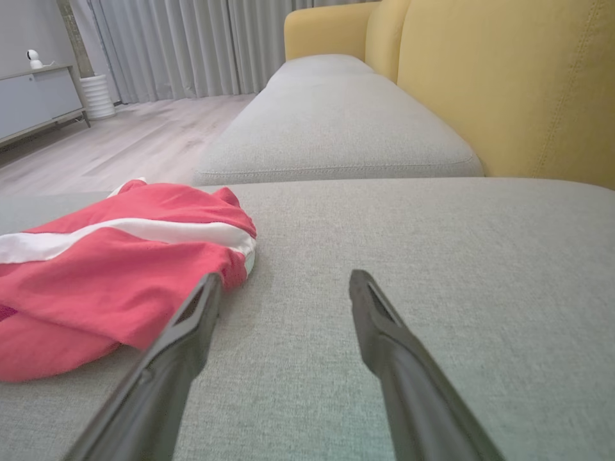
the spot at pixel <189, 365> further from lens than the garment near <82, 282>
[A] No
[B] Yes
[A] No
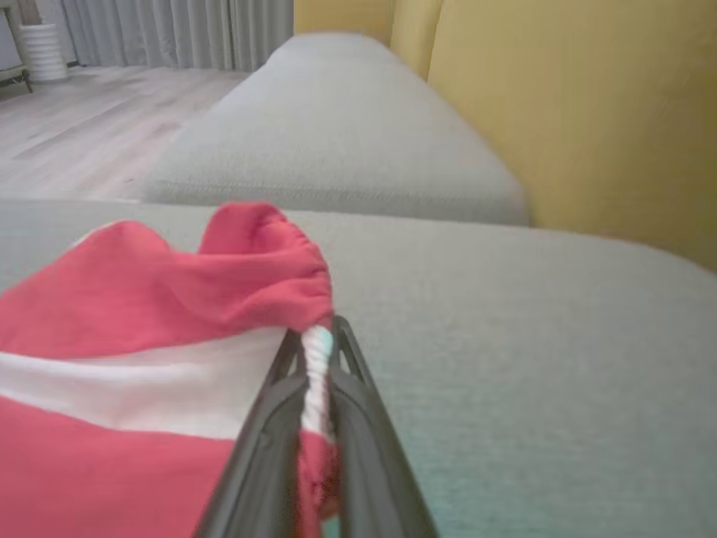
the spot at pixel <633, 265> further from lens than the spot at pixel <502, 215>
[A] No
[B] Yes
[A] No
